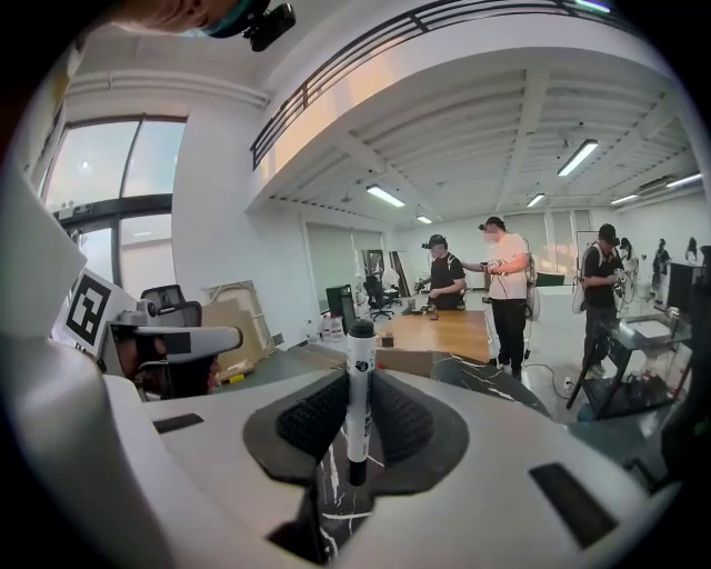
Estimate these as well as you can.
- closest between the point at (259, 370) and the pen holder at pixel (411, 361): pen holder at pixel (411, 361)
- the point at (382, 265) distance to camera (meters): 6.17
- 3D dist the point at (382, 265) to the pen holder at pixel (411, 361) (meters): 5.86
- the point at (368, 223) z-depth (meters): 5.40
- range to the point at (267, 158) (meters): 1.81
